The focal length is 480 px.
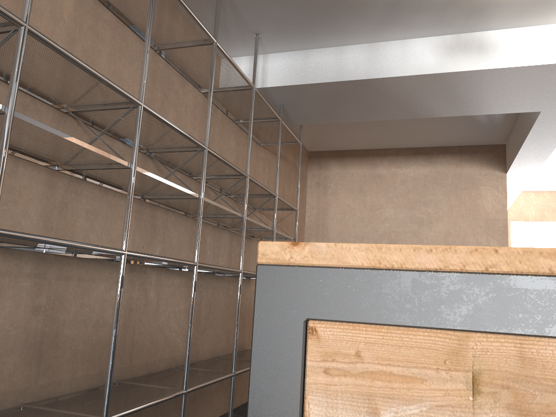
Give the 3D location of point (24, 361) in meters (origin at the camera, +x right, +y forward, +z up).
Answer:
(-0.94, 1.78, -0.57)

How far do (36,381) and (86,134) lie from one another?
3.34ft

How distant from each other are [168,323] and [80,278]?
0.79 meters

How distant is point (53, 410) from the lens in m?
1.72

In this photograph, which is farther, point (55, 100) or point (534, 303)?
point (55, 100)

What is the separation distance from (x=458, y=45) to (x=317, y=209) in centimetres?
293

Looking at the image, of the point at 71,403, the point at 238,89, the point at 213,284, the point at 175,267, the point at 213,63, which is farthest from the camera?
the point at 213,284

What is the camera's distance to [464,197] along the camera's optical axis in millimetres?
5128

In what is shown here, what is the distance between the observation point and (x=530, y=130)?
3.79 meters

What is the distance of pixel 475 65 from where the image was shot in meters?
2.86

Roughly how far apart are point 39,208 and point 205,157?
80 centimetres

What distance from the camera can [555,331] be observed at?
41 centimetres

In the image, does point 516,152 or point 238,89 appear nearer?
point 238,89

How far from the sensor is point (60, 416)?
1.64 metres

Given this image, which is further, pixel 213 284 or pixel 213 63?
pixel 213 284

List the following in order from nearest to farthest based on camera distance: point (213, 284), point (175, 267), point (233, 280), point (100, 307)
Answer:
point (100, 307) → point (175, 267) → point (213, 284) → point (233, 280)

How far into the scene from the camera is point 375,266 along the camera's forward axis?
0.47 m

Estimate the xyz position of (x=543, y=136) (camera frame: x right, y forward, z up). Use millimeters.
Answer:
(2147, 3890, 573)

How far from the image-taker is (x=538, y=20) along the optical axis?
2741 millimetres

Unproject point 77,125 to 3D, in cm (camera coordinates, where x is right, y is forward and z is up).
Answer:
(-85, 204, 35)

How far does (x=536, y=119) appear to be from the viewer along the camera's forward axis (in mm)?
3550

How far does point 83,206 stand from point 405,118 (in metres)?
2.50

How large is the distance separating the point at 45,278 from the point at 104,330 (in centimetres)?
45
